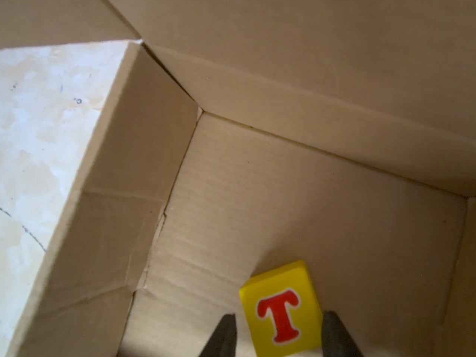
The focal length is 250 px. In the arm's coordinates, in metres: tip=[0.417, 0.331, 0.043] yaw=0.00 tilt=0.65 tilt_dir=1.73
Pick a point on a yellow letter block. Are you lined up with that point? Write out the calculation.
Yellow letter block: pixel (282, 310)
Spot straight below the gripper: (275, 325)
Gap right in the image ≈ 0.002 m
Gap up in the image ≈ 0.006 m
Image right, in the arm's axes = (cos(yaw), sin(yaw)) = (cos(0.00), sin(0.00)) = (1.000, 0.000)
Image up, in the arm's axes = (-sin(yaw), cos(yaw)) = (0.000, 1.000)
Move = gap right * image right + gap up * image up = 0.002 * (1.000, 0.000) + 0.006 * (0.000, 1.000) = (0.002, 0.006) m
Goal = tip + move = (0.417, 0.331) + (0.002, 0.006) = (0.419, 0.337) m
Distance to move = sqrt(0.002^2 + 0.006^2) = 0.006 m
Lined up (within 0.02 m)? 0.006 < 0.02, so yes
